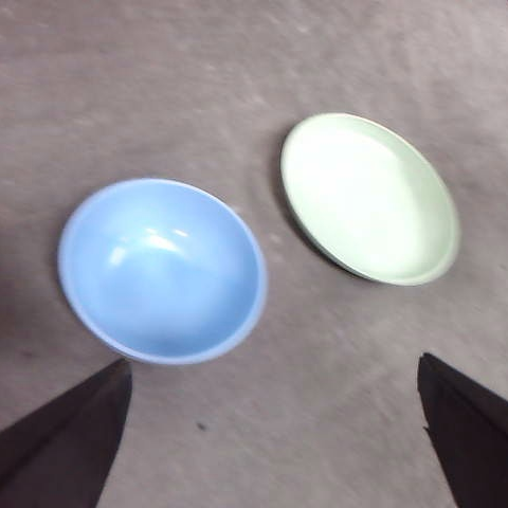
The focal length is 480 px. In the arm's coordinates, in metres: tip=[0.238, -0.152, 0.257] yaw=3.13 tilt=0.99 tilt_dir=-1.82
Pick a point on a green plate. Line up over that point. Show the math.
Green plate: pixel (369, 198)
Going straight down, the gripper lands at: (151, 496)
Error right in the image ≈ 0.186 m
Error up in the image ≈ 0.292 m
Image right, in the arm's axes = (cos(yaw), sin(yaw)) = (cos(3.13), sin(3.13)) = (-1.000, 0.012)
Image up, in the arm's axes = (-sin(yaw), cos(yaw)) = (-0.012, -1.000)
Move = error right · image right + error up · image up = 0.186 · (-1.000, 0.012) + 0.292 · (-0.012, -1.000) = (-0.190, -0.290) m
Target = tip + move = (0.238, -0.152) + (-0.190, -0.290) = (0.048, -0.442) m
Length of the move = √((-0.190)² + (-0.290)²) = 0.347 m
Lined up already (within 0.02 m)? 0.347 ≥ 0.02, so no
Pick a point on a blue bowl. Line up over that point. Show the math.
Blue bowl: pixel (161, 269)
Going straight down, the gripper lands at: (151, 496)
Error right in the image ≈ -0.018 m (as if seen from straight overhead; perspective puts the point's pixel right of the landing spot)
Error up in the image ≈ 0.155 m
Image right, in the arm's axes = (cos(yaw), sin(yaw)) = (cos(3.13), sin(3.13)) = (-1.000, 0.012)
Image up, in the arm's axes = (-sin(yaw), cos(yaw)) = (-0.012, -1.000)
Move = error right · image right + error up · image up = -0.018 · (-1.000, 0.012) + 0.155 · (-0.012, -1.000) = (0.016, -0.155) m
Target = tip + move = (0.238, -0.152) + (0.016, -0.155) = (0.254, -0.307) m
Length of the move = √(0.016² + (-0.155)²) = 0.156 m
Lined up already (within 0.02 m)? 0.156 ≥ 0.02, so no
